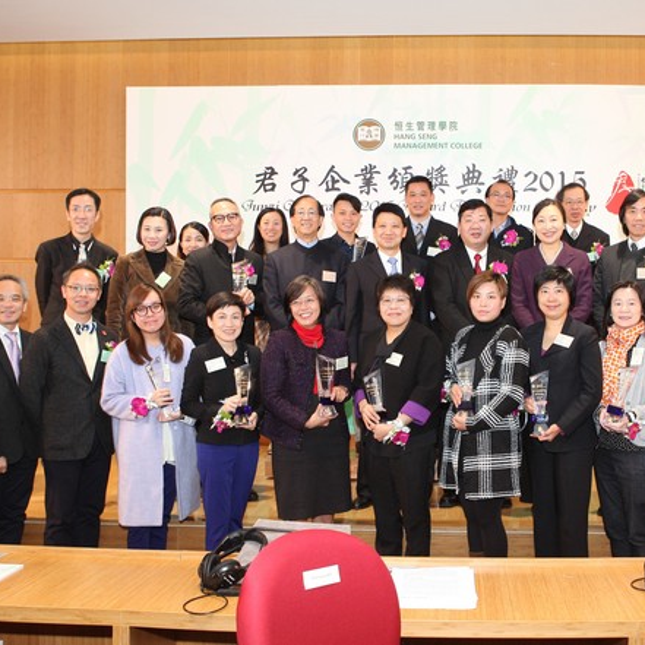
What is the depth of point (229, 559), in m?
2.100
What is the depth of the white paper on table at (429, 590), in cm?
215.2
